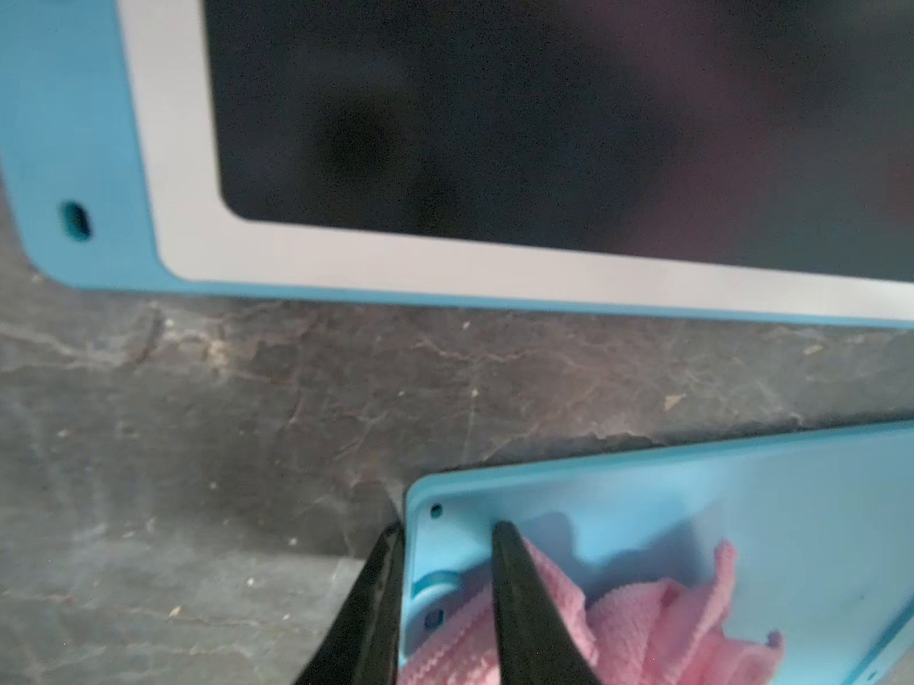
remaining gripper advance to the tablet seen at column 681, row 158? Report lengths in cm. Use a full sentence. In the gripper's forward direction, the gap from the tips to the tablet seen at column 681, row 158 measures 1.2 cm.
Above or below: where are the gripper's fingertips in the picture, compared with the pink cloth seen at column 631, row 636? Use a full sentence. The gripper's fingertips appear above the pink cloth seen at column 631, row 636 in the picture.
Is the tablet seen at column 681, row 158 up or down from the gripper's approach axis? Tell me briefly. The gripper should go up.
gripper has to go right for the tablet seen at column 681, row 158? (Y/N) Y
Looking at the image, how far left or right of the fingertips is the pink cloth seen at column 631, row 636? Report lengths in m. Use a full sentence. I need to move sideways to line up with the pink cloth seen at column 631, row 636, and the move is 0.054 m to the right.
